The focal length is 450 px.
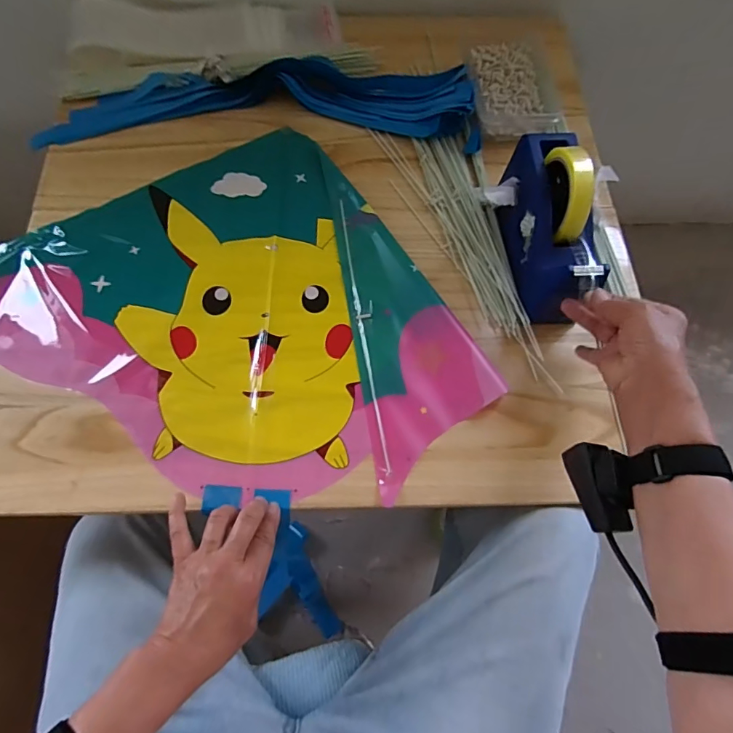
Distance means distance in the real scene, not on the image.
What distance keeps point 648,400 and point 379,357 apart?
265 millimetres

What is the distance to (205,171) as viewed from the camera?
2.008 ft

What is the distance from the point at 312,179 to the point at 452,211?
19.2cm

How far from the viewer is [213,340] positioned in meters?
0.526

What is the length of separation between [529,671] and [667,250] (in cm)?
122.4

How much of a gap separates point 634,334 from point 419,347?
21.1 centimetres

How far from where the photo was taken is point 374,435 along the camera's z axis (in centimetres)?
48.9

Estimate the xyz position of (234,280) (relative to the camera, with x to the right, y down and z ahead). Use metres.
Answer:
(-0.164, -0.106, 0.553)

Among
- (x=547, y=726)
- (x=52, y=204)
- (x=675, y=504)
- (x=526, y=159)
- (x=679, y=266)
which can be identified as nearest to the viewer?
(x=675, y=504)

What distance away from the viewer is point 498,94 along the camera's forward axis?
654 millimetres

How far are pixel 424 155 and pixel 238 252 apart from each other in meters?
0.289

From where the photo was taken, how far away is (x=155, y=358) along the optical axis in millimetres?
513

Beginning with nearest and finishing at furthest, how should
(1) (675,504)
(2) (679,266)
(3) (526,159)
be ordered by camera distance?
(1) (675,504) < (3) (526,159) < (2) (679,266)

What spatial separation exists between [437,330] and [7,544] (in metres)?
0.581

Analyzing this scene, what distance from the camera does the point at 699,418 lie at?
1.097 feet

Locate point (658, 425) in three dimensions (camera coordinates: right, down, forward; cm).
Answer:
(21.7, 4.4, 34.3)

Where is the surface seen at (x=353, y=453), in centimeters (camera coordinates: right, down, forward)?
(-1.5, 9.4, 48.2)

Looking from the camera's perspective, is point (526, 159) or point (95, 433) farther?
point (526, 159)

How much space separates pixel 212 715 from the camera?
1.264 feet

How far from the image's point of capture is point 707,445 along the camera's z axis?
0.324m

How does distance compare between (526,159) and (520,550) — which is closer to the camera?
(520,550)

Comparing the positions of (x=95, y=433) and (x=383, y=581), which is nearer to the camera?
(x=95, y=433)

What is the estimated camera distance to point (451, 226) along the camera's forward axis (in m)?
0.595
